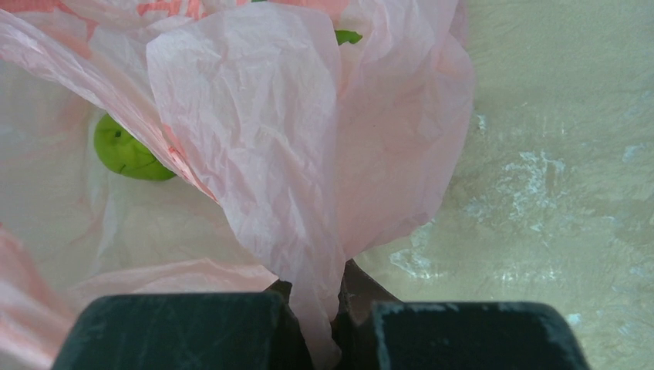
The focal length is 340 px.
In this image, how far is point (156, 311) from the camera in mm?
33

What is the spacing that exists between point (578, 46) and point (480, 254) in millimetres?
147

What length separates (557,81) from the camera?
20.9 cm

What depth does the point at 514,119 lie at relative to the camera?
0.221m

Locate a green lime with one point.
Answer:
[127,150]

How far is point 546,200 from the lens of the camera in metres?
0.221

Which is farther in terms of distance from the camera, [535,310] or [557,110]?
[557,110]

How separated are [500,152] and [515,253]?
0.234 ft

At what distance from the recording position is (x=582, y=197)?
21.4cm

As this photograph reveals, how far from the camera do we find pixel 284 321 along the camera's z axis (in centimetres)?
4.2

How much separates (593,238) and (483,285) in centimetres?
7.6

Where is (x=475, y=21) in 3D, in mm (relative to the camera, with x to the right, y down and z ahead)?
(94, -111, 220)

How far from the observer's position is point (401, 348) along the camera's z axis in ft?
0.100

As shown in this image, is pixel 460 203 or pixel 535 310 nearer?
pixel 535 310

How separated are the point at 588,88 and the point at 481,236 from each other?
0.114 metres

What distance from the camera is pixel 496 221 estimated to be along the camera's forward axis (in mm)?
233

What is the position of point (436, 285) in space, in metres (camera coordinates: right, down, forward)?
(0.079, 0.073, 0.254)

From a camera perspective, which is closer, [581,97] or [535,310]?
[535,310]
